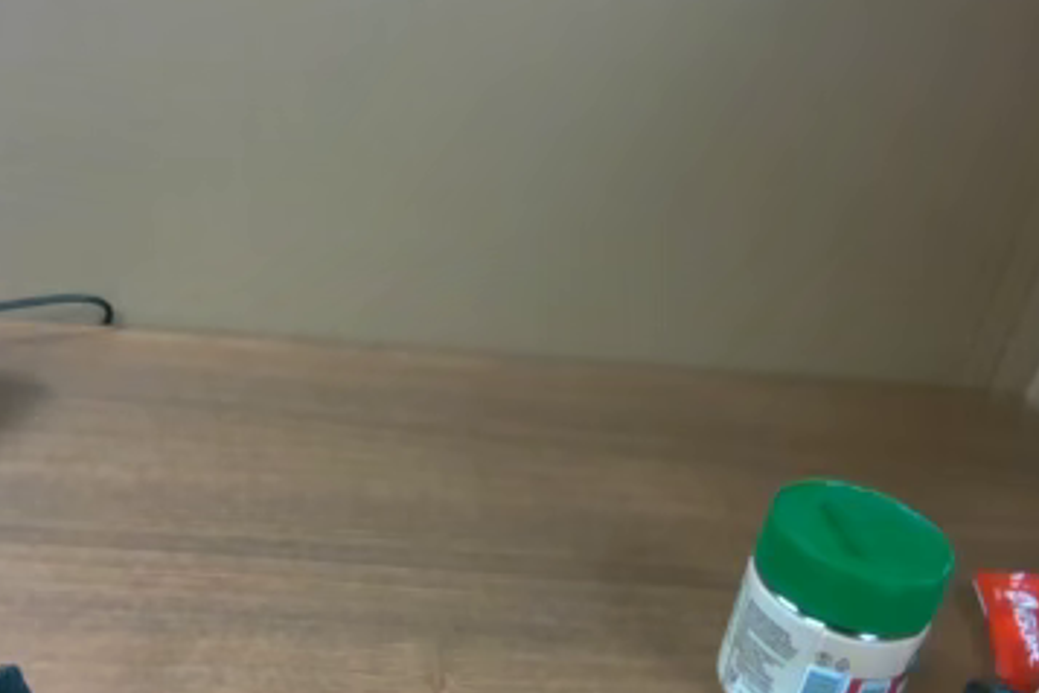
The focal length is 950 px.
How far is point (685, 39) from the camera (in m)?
0.573
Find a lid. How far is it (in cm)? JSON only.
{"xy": [854, 554], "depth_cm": 33.4}
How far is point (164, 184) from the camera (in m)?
0.570
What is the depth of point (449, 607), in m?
0.404
